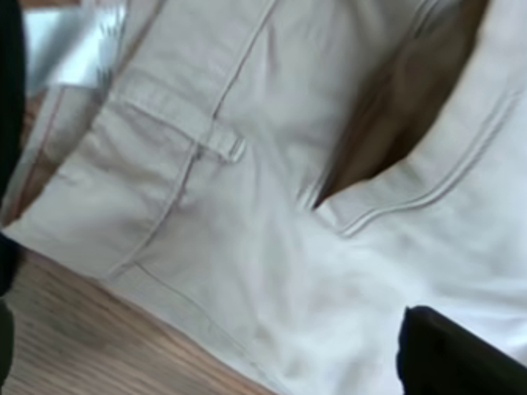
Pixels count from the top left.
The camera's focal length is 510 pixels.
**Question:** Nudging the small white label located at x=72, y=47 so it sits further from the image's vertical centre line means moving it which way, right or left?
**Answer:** left

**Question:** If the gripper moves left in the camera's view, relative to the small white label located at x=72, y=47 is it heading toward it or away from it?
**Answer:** toward it

